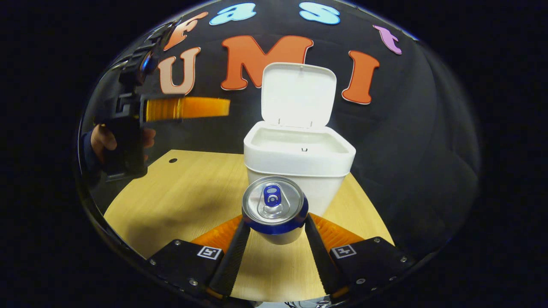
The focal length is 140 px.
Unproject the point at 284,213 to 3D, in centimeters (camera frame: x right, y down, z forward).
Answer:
(0.7, 4.8, 9.7)

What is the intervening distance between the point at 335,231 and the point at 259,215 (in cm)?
6.5

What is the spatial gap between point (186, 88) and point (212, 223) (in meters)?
0.63

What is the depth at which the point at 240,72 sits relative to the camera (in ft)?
1.38

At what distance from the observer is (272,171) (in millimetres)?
212

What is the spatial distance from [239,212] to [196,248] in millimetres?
338

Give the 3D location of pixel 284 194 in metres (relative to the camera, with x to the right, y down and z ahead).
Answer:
(0.008, 0.034, 0.108)

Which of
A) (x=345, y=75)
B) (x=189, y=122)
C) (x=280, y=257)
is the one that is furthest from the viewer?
(x=189, y=122)

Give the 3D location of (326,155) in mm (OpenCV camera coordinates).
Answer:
(76, -5, 191)

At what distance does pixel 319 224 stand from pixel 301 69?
1.187 ft

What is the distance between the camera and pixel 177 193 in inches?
15.87

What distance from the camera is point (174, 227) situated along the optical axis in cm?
27.2

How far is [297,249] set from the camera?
26.6 cm

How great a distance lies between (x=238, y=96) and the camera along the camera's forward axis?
498 millimetres

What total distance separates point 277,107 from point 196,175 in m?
0.46

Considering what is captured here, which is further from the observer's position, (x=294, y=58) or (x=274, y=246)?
(x=294, y=58)

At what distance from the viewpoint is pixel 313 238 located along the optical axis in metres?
0.09

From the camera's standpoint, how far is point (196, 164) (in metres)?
0.60

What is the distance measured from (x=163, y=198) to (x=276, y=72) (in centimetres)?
59.8

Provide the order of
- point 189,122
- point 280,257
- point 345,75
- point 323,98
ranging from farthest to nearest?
point 189,122, point 345,75, point 323,98, point 280,257

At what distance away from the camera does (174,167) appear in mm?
555

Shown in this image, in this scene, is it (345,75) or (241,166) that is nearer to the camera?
(345,75)

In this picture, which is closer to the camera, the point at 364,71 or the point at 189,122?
the point at 364,71
